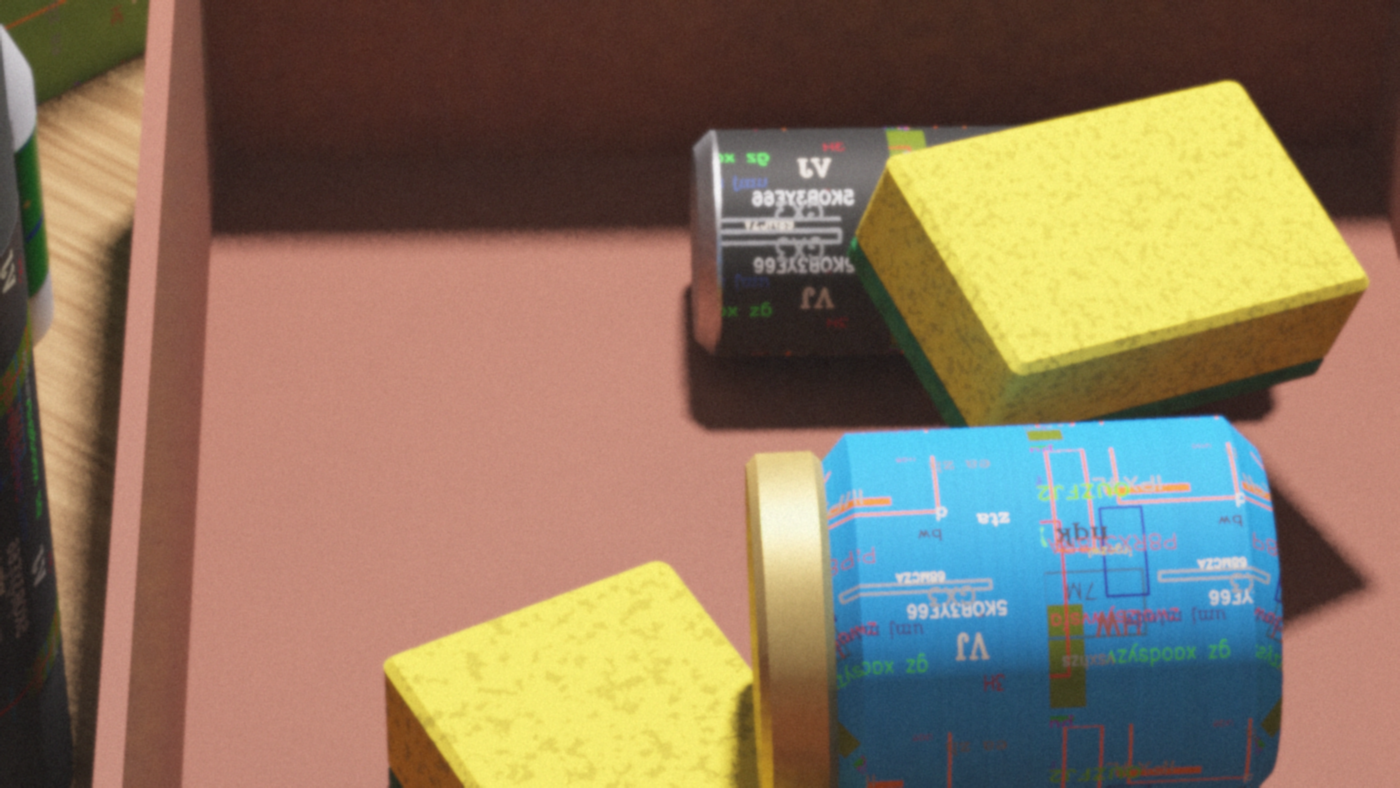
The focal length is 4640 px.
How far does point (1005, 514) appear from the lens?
89.6 centimetres

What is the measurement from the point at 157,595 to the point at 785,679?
0.132 meters

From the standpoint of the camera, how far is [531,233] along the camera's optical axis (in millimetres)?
1136

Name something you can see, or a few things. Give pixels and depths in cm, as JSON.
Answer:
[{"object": "jar", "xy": [1016, 609], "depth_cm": 88.9}]

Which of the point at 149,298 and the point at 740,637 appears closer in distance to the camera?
the point at 149,298

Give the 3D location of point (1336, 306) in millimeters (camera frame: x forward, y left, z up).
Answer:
(1022, -140, 19)

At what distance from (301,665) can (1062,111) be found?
25.7 centimetres

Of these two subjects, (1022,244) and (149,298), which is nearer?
(149,298)

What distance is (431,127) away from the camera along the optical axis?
3.773 feet

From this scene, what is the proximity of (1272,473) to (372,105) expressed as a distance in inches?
9.51

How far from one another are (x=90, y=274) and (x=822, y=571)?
29.5cm

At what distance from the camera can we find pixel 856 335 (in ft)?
3.544

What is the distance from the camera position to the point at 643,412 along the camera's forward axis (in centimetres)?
108.8

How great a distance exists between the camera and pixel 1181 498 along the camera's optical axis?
89.7 centimetres

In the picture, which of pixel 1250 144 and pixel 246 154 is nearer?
pixel 1250 144

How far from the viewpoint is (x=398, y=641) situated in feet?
3.376

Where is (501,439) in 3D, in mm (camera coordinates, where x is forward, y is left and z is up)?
(1080, 46, -11)

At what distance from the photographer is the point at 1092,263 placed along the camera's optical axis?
3.289ft
